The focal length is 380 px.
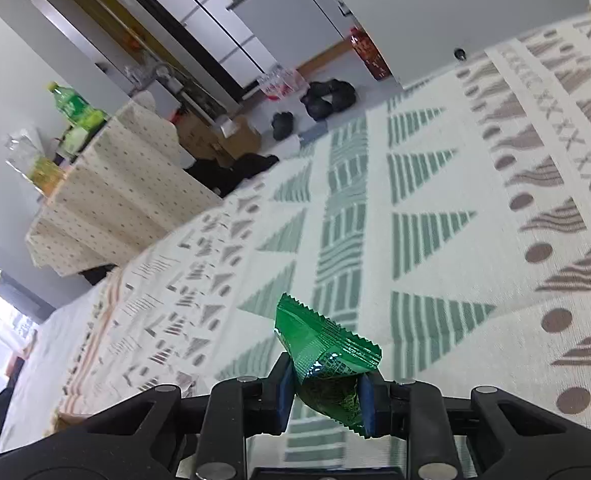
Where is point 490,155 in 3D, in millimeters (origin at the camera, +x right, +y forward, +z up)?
(152, 266, 71)

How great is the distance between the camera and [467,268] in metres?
0.22

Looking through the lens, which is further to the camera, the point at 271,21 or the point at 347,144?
the point at 271,21

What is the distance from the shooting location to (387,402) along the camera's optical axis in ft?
0.29

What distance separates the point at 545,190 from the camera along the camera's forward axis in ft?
0.69

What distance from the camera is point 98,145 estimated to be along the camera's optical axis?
0.80 metres

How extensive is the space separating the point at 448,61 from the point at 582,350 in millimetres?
1364

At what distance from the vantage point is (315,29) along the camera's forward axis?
2.22 m

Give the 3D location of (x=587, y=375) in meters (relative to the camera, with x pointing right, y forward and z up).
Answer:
(0.138, 0.131, -0.062)

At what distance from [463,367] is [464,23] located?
4.386 ft

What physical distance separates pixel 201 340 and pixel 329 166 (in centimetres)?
24.1

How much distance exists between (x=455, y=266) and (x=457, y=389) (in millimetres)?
83

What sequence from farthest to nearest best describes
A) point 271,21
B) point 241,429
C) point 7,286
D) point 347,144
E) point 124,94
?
point 271,21
point 7,286
point 124,94
point 347,144
point 241,429

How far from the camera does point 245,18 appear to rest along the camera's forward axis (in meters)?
2.22

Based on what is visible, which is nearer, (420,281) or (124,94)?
(420,281)

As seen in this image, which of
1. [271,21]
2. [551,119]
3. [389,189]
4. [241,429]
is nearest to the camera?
[241,429]

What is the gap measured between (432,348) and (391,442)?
0.198 feet

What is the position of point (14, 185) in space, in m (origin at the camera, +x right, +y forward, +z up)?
(-1.375, 1.454, 0.296)

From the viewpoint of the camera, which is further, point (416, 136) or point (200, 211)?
point (200, 211)

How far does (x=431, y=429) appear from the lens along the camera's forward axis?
0.07 meters

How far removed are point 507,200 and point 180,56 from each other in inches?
130.40

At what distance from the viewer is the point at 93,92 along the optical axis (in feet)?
4.88

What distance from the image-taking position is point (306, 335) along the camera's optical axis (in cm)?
12.3
